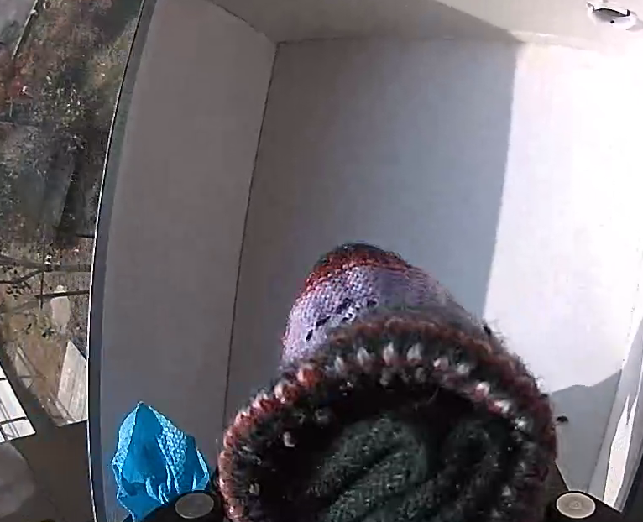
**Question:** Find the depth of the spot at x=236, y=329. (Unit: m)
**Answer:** about 0.287 m

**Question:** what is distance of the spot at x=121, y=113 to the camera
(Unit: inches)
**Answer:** about 8.1 in

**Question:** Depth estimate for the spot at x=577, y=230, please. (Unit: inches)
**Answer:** about 7.7 in

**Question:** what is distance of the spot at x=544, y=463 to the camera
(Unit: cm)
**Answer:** about 6.4 cm

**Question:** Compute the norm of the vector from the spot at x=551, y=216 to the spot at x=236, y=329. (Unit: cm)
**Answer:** about 17.7 cm

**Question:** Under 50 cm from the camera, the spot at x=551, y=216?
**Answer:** yes

